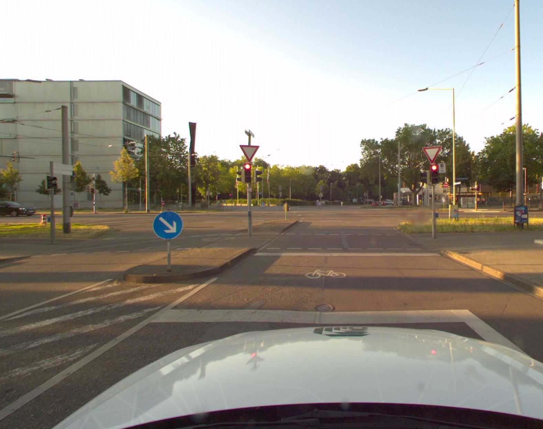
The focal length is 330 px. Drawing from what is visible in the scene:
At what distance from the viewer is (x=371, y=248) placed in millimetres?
11014

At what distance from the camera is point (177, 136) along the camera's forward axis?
76.5m

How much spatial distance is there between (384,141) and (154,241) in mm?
57288

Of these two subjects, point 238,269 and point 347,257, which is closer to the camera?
point 238,269

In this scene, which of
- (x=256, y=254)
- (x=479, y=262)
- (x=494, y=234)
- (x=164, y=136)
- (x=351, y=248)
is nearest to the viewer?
(x=479, y=262)

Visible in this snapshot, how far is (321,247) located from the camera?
38.1 feet

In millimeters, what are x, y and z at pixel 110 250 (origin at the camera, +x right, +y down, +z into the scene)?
(-5497, 1244, 13209)

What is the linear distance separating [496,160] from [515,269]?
61513 millimetres

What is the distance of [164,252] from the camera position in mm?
11762

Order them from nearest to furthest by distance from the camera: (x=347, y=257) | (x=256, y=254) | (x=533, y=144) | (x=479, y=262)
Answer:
1. (x=479, y=262)
2. (x=347, y=257)
3. (x=256, y=254)
4. (x=533, y=144)

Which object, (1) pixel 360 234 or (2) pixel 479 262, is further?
(1) pixel 360 234

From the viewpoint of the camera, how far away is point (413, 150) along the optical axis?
194 feet

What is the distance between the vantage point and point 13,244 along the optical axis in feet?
54.5

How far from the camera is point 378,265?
25.8 feet

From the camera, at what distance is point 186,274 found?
7253mm

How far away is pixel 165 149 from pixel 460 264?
7337 centimetres

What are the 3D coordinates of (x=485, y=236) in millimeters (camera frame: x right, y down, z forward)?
(8948, 961, 12484)

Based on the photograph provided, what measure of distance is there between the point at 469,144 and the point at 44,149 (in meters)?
84.5

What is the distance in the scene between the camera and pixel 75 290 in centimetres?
700

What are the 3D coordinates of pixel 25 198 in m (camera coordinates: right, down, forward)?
(-49.21, -3.46, 79.99)

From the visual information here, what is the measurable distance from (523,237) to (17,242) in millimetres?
21248

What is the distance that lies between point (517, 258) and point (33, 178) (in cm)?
9016

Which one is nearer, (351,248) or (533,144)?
(351,248)
